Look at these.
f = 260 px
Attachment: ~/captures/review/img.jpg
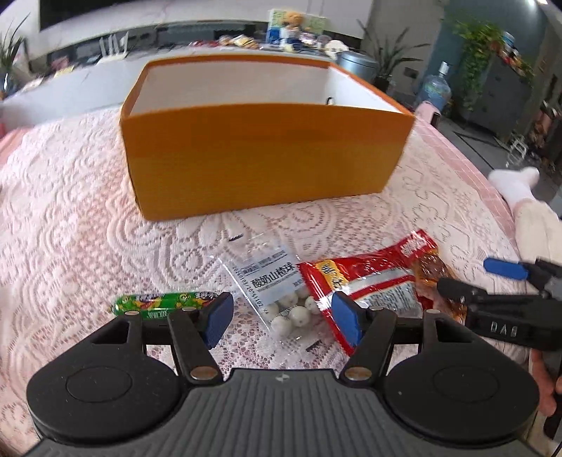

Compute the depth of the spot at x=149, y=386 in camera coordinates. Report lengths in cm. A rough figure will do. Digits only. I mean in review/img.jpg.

5

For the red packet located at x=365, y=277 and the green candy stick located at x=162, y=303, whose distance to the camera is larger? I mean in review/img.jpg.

red packet

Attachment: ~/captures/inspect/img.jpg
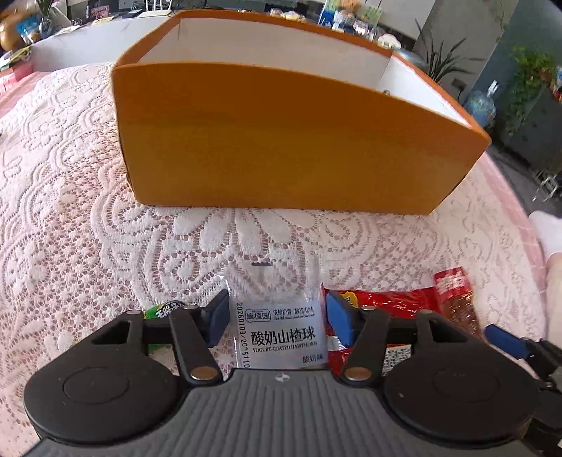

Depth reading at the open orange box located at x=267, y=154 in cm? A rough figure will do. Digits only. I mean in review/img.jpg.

22

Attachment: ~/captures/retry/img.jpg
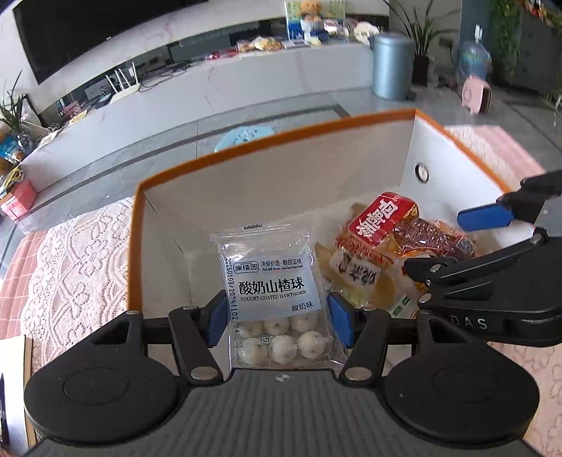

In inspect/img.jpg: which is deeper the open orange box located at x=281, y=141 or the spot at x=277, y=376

open orange box located at x=281, y=141

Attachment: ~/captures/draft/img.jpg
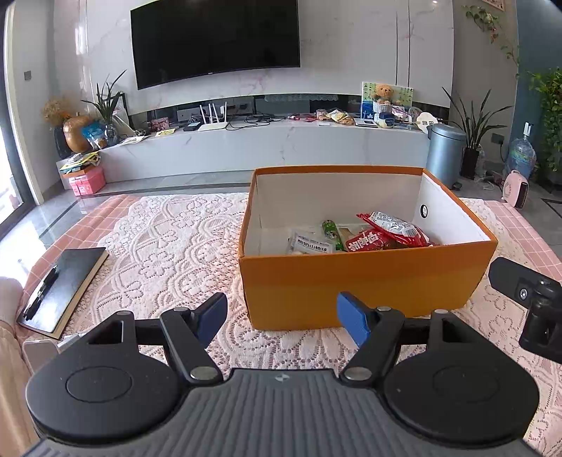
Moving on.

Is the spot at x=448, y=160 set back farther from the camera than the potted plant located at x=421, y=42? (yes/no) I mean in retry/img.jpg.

No.

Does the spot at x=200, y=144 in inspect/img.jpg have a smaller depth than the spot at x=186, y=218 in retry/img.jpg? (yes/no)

Yes.

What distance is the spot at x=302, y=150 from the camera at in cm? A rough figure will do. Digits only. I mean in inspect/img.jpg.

16

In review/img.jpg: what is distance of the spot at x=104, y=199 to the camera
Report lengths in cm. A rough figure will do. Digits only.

24

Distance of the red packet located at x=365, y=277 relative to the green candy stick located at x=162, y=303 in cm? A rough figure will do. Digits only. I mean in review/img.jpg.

15

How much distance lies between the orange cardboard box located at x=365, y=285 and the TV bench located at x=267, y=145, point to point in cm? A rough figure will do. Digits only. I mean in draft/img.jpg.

150

